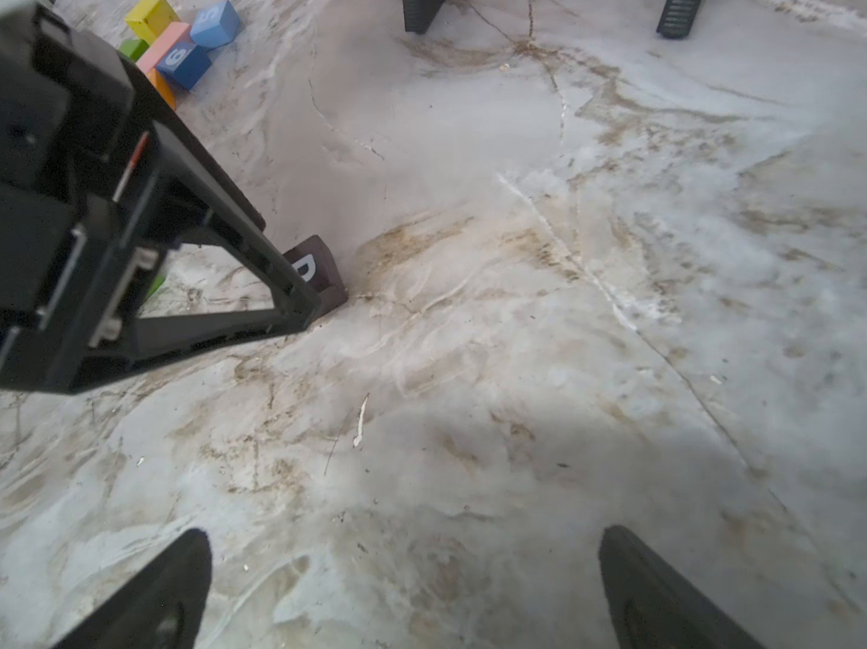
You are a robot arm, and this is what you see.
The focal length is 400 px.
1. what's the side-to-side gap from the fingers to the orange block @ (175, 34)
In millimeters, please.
left: 191
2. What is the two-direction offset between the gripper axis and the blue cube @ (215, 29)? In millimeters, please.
left: 152, then up: 139
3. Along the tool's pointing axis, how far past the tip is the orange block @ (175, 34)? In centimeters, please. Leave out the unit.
32.4
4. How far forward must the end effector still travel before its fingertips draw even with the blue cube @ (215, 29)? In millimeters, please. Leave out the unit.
309
